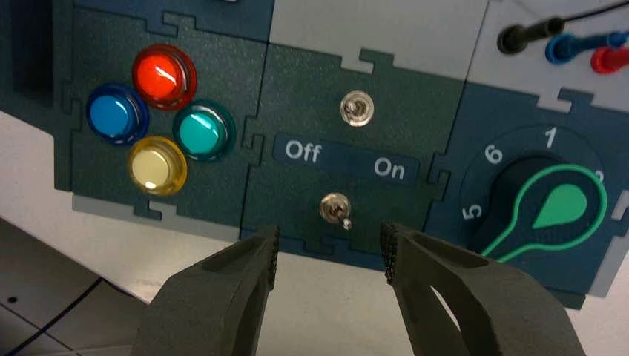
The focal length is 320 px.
### Is the gap between the camera and pixel x=132, y=279 smaller than 10 centimeters?
No

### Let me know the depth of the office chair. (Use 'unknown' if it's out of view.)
unknown

### Where in the image can you see the bottom switch? (Use 'unknown' if it's out of view.)
x=335, y=210

